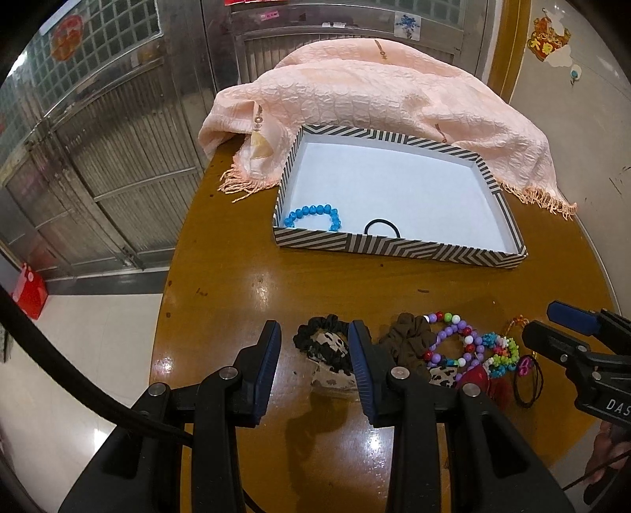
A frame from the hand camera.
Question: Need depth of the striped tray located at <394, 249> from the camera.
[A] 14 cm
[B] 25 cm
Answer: B

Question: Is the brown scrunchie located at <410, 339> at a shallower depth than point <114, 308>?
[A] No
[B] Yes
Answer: B

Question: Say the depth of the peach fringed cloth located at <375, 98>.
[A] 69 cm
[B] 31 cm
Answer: B

